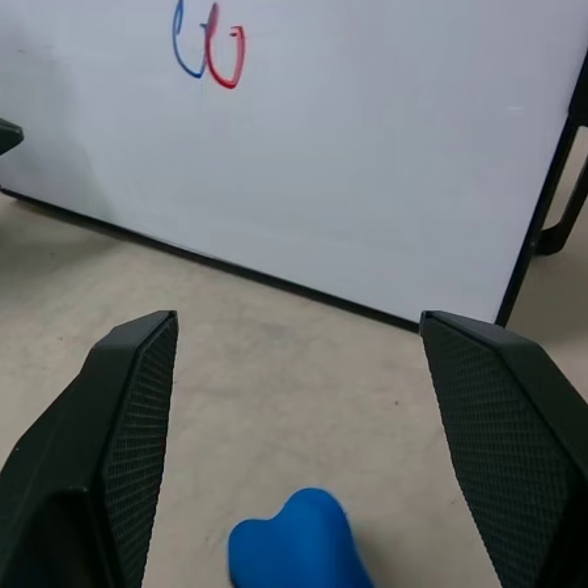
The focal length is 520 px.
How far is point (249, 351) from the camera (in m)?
0.221
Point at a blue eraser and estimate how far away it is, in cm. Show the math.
Location: (297, 541)
Opposite edges: (229, 538), (352, 538)
Span in pixels = 352 - 229 = 123 px
Physical span ≈ 3.5 cm
Depth = focal length · physical span / span in pixels = 520 · 3.5 / 123 = 14.8 cm
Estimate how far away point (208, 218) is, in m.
0.253
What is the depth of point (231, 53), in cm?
21.0
